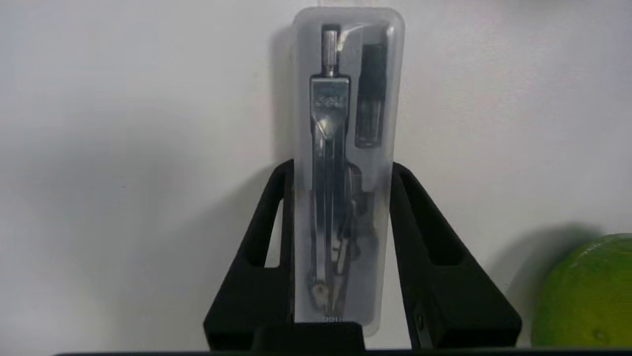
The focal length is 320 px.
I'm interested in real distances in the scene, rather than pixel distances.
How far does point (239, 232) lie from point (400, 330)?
0.093m

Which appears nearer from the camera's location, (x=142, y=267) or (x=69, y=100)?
(x=69, y=100)

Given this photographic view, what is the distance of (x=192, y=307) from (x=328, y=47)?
12.9cm

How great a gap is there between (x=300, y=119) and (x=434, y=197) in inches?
2.70

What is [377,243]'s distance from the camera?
0.124 m

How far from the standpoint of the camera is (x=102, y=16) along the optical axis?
0.112 metres

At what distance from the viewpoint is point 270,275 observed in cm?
7.8

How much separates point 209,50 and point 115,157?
0.058m

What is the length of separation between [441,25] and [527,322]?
14.9 cm

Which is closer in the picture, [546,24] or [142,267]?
[546,24]

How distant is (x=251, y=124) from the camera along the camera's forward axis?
12.5 centimetres

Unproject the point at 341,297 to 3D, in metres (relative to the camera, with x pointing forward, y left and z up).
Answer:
(0.129, -0.011, -0.047)

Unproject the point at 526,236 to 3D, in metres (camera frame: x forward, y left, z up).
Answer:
(0.145, -0.097, -0.026)

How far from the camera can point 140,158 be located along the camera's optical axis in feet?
0.418

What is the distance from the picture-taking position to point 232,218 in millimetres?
137

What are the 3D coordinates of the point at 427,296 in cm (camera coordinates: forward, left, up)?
(7.4, -2.6, -2.7)

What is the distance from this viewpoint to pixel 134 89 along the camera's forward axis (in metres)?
0.119

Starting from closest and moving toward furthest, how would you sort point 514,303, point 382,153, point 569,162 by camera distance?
1. point 382,153
2. point 569,162
3. point 514,303

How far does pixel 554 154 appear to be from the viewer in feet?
0.440

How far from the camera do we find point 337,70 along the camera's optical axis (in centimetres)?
10.6

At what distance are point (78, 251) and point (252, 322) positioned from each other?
4.54 inches

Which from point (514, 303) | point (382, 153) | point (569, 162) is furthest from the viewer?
point (514, 303)
